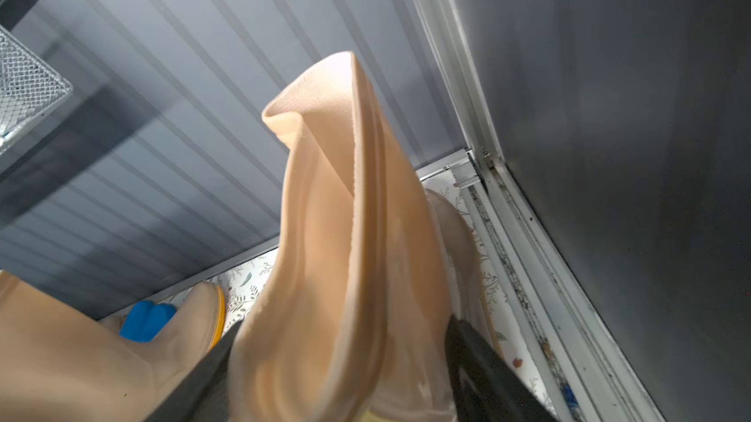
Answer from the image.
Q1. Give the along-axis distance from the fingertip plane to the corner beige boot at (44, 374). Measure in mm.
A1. 116

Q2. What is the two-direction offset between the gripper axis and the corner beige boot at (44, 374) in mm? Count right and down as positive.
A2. [-316, 220]

